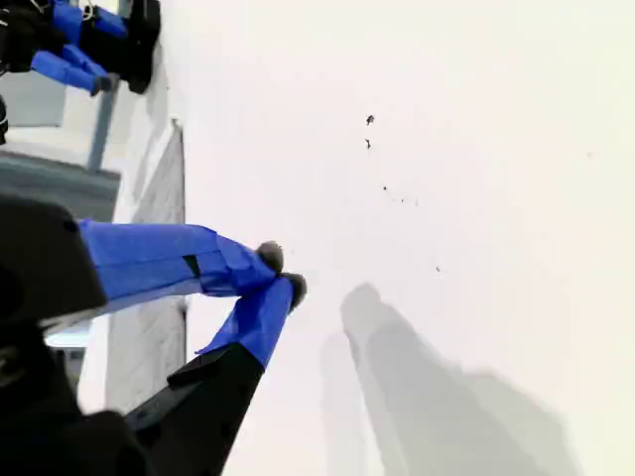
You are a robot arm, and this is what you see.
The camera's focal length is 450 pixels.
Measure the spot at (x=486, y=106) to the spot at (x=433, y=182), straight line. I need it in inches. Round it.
1
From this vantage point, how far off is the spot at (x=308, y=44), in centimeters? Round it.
21
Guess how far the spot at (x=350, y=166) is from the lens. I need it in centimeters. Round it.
16
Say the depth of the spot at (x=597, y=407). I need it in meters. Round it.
0.08
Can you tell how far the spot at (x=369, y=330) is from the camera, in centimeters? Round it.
14
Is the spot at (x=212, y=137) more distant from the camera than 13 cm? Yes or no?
Yes
